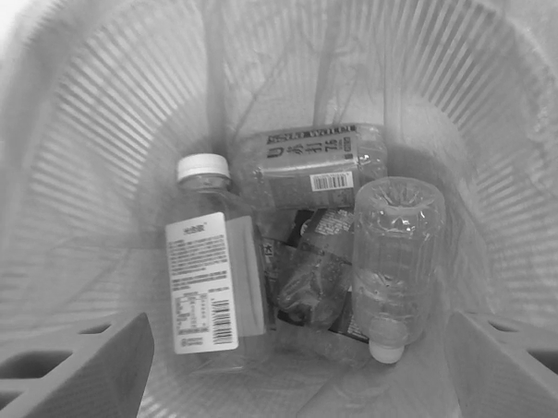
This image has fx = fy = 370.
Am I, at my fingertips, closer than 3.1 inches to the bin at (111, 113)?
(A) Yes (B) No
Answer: (B)
